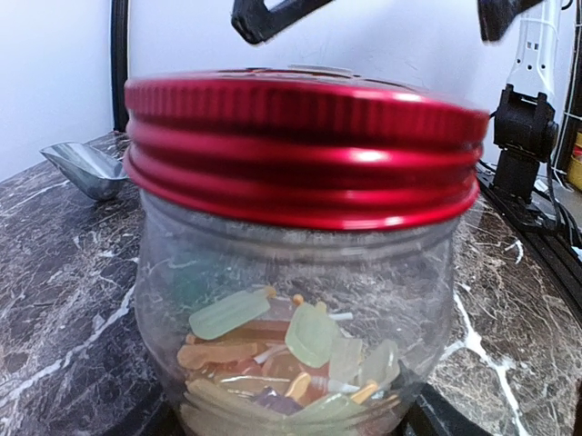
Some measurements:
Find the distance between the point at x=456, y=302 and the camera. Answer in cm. 19 centimetres
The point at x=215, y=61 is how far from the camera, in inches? 23 inches
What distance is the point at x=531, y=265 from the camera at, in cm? 23 centimetres
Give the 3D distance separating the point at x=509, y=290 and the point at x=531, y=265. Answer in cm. 6 centimetres
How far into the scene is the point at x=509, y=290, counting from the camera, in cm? 20 centimetres
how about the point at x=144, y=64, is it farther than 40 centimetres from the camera yes
